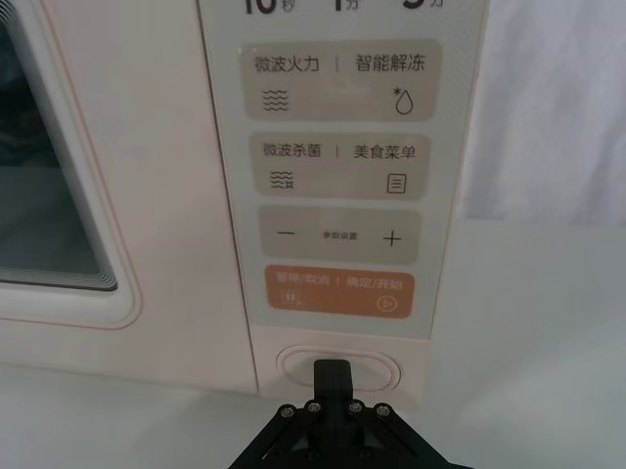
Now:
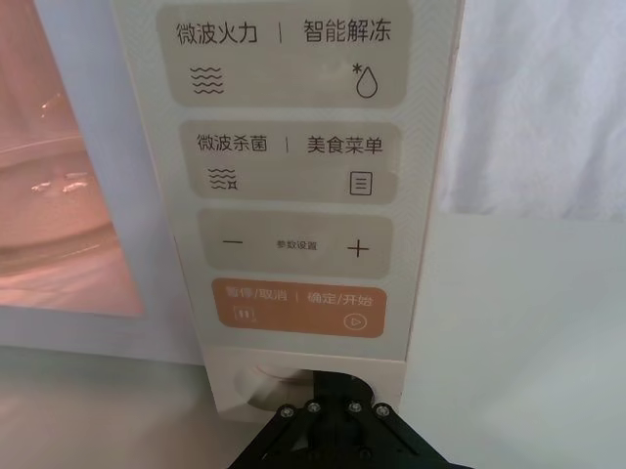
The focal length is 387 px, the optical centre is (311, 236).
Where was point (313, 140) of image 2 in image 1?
[359, 147]
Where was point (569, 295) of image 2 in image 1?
[578, 294]
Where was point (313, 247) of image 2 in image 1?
[354, 237]
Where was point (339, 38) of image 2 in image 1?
[384, 68]
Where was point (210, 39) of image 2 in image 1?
[281, 68]
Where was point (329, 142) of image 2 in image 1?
[371, 149]
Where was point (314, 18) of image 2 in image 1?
[364, 53]
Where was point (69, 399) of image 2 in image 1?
[122, 379]
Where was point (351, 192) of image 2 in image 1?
[388, 191]
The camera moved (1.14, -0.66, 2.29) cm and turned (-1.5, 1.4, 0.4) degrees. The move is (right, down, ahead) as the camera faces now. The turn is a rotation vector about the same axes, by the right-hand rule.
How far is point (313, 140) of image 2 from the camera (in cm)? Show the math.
In image 1: (359, 147)
Lens distortion: small
With the camera's turn undone = (359, 147) rotated by (1.5, -1.4, -0.4) degrees = (349, 136)
Parallax in x = 349 − 313 = 36 px
Pixels from centre = 349 − 311 = 38 px
Depth = (focal length × move right − pixels from centre × move ahead) ÷ parallax = (387 × 1.14 − 38 × 2.29) ÷ 36 = (441.18 − 87.02) ÷ 36 = 354.16 ÷ 36 = 9.8 cm
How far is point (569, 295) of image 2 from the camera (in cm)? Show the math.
In image 1: (578, 294)
Lens distortion: small
With the camera's turn undone = (578, 294) rotated by (1.5, -1.4, -0.4) degrees = (564, 281)
Parallax in y = 281 − 295 = -14 px
Pixels from centre = 281 − 236 = 45 px
Depth = (focal length × move down − pixels from centre × move ahead) ÷ parallax = (387 × (-0.66) − 45 × 2.29) ÷ (-14) = (-255.42 − 103.05) ÷ (-14) = -358.47 ÷ (-14) = 25.6 cm
